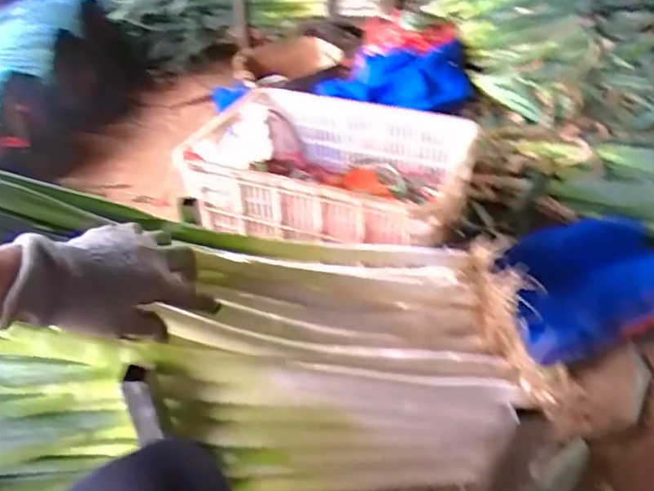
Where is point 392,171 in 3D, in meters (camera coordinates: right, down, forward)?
(0.144, -0.161, 1.216)

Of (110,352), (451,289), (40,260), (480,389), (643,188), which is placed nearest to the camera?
(40,260)

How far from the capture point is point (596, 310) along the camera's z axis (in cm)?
111.2

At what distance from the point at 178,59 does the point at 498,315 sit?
2273 millimetres

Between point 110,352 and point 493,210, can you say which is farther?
point 493,210

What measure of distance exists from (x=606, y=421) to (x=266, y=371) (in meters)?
0.651

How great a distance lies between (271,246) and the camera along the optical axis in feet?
2.318

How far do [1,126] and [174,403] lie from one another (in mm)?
1348

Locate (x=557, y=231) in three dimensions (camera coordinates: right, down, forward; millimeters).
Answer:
(520, -32, 1244)

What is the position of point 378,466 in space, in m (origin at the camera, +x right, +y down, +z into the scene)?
(0.058, 0.250, 0.631)

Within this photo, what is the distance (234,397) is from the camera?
1.793 ft

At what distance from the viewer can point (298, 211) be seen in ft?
3.331

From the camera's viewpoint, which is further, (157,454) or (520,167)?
(520,167)

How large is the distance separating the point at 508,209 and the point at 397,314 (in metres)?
0.762

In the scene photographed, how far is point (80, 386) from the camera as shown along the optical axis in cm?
51.3

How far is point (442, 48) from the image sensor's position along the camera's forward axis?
1625 mm

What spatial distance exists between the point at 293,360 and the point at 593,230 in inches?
36.65

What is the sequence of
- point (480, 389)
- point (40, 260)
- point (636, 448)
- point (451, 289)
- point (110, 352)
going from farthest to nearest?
point (636, 448) > point (451, 289) > point (480, 389) > point (110, 352) > point (40, 260)

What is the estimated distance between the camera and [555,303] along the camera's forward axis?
114.4cm

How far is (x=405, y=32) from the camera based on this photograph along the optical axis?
5.967ft

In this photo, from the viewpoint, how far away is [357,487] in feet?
2.129

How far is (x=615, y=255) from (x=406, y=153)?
0.512m

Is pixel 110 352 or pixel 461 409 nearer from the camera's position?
pixel 110 352
